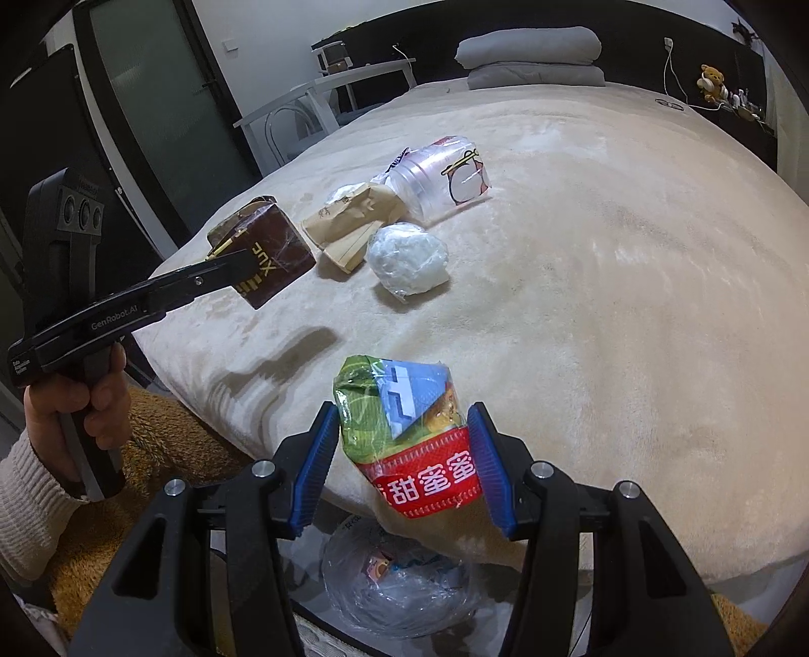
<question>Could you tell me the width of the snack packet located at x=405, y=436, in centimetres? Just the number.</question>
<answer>4.8</answer>
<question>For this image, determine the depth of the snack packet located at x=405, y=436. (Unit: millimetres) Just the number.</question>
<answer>109</answer>
